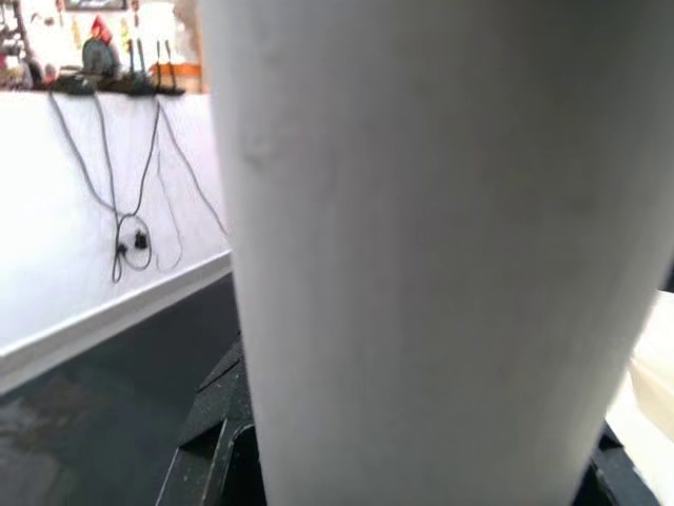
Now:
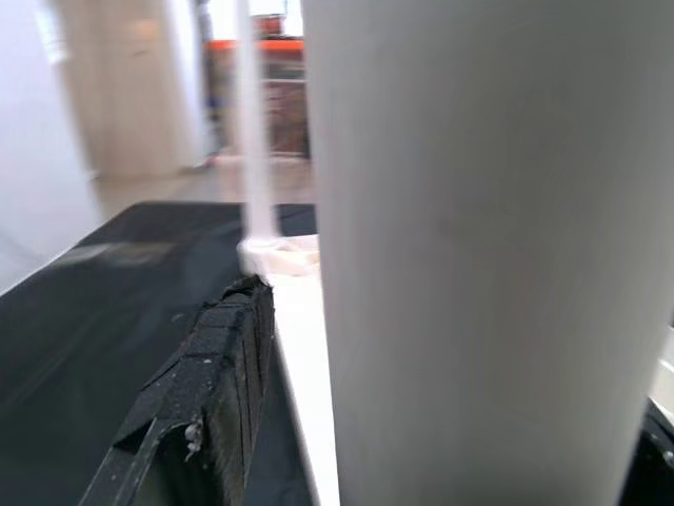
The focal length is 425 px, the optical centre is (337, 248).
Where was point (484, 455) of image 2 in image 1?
out of view
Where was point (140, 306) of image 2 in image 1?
hidden
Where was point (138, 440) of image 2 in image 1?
on the gripper
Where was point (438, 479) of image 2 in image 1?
out of view
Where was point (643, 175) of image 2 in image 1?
out of view
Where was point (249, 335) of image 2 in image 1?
on the gripper
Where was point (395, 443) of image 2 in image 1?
out of view
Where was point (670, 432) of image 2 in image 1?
on the gripper
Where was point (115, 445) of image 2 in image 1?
on the gripper
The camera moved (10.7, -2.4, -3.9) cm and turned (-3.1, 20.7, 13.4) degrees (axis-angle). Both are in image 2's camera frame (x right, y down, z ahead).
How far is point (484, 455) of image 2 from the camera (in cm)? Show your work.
Match in image 1: out of view, so can't triangulate
Estimated depth ≈ 5.8 cm
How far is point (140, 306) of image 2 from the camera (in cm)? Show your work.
Match in image 1: hidden, so can't triangulate
Estimated depth ≈ 48.1 cm
